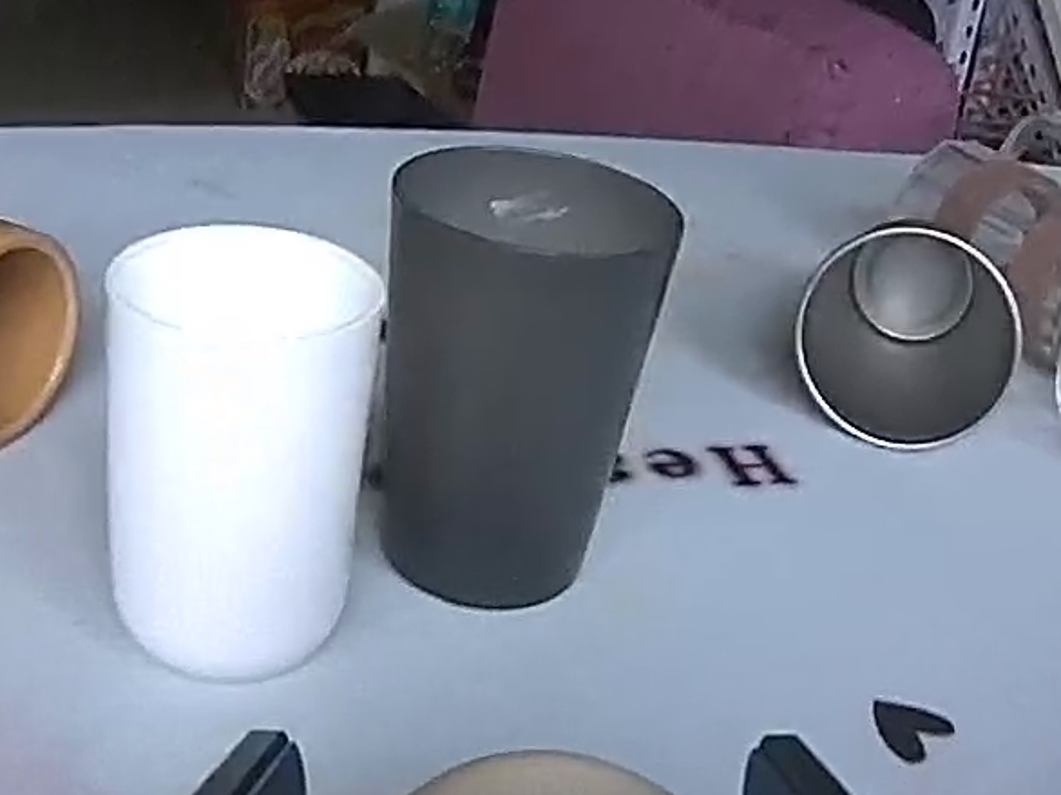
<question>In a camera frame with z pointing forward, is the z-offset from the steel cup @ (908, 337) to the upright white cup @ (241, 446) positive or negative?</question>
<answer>negative</answer>
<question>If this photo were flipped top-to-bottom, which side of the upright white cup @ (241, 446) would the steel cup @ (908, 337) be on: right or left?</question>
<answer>right</answer>
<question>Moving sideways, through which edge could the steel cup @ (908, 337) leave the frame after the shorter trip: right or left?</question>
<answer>right</answer>
